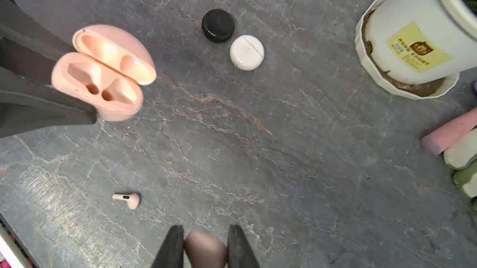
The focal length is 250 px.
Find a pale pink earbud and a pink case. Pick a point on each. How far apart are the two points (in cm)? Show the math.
Pale pink earbud: at (126, 197), depth ≈ 30.2 cm
Pink case: at (98, 75), depth ≈ 12.7 cm
Offset across the image ≈ 12.7 cm
Depth offset = 30.2 - 12.7 = 17.5 cm
Straight-line distance = sqrt(offset across the image^2 + depth offset^2) = sqrt(12.7^2 + 17.5^2) = 21.6 cm
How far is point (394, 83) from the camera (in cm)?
38.8
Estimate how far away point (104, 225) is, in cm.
30.0
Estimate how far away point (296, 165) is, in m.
0.343
